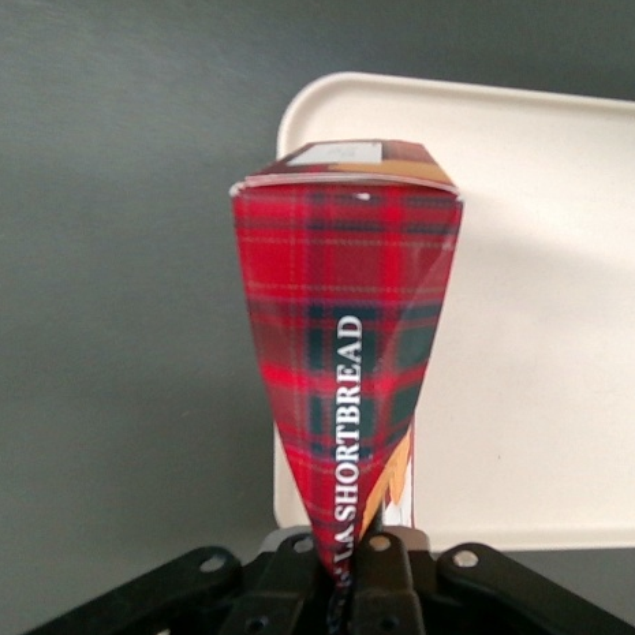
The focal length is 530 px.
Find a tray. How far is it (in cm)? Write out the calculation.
Position in the image: (623, 389)
Opposite edges: (550, 94), (550, 548)
Apparent size = 548 − 94 = 454 px
True size ≈ 27.6 cm
Depth = focal length × true size / apparent size = 530 × 27.6 / 454 = 32.2 cm
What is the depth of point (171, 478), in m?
0.307
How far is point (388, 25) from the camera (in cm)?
24.7
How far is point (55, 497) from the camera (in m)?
0.302
